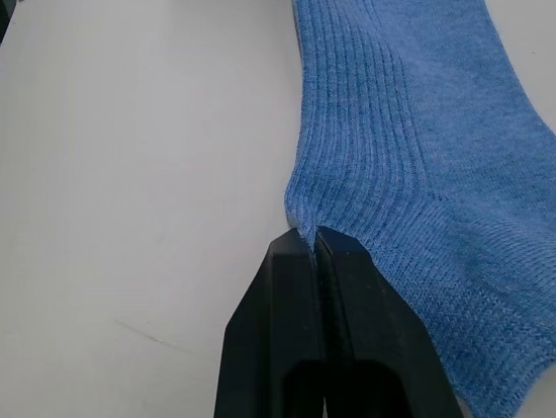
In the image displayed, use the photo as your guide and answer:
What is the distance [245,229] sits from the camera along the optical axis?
0.105 metres

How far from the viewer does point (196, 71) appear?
0.423 feet

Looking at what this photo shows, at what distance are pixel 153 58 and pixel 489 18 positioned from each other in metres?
0.125

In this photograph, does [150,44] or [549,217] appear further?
[150,44]

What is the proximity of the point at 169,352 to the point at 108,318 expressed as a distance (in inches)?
0.69

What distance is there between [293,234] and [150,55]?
0.085m

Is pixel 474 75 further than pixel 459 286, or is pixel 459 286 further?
pixel 474 75

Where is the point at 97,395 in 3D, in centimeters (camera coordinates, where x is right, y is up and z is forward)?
(-4.1, -4.2, 8.9)

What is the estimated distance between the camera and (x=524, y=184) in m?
0.109

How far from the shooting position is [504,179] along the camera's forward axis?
0.359ft

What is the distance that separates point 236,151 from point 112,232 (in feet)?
0.133

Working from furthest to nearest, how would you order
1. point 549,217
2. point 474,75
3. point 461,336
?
point 474,75 → point 549,217 → point 461,336

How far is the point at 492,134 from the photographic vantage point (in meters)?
0.116

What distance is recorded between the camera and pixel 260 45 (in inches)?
5.27

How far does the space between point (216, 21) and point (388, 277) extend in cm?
10.7

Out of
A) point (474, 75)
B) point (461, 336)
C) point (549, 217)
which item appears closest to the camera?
point (461, 336)

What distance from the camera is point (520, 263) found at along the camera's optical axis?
0.289 feet

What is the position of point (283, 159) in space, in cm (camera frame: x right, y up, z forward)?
(0.1, 1.4, 11.3)

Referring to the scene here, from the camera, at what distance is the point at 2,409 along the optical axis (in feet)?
0.288

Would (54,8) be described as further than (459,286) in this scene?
Yes

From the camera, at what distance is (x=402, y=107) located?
116 millimetres

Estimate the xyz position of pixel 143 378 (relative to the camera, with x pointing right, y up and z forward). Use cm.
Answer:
(-3.1, -3.9, 9.1)

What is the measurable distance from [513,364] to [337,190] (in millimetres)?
54
